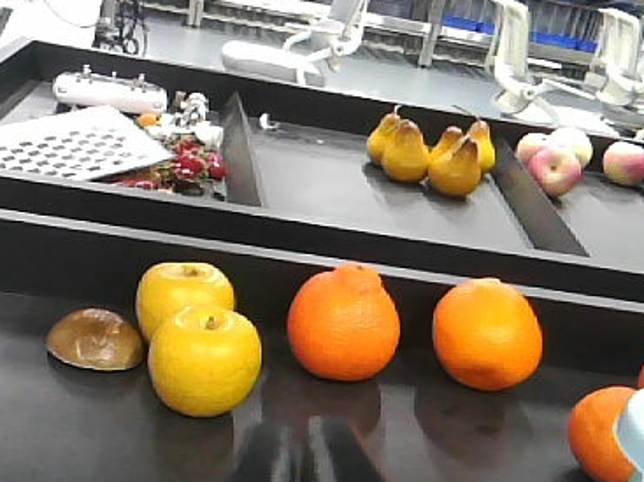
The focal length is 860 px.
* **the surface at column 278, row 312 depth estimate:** 793 millimetres
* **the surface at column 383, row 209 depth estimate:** 1187 millimetres
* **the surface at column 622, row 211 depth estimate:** 1406 millimetres
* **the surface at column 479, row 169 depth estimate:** 1315 millimetres
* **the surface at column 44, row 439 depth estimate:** 576 millimetres
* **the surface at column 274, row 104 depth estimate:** 1514 millimetres
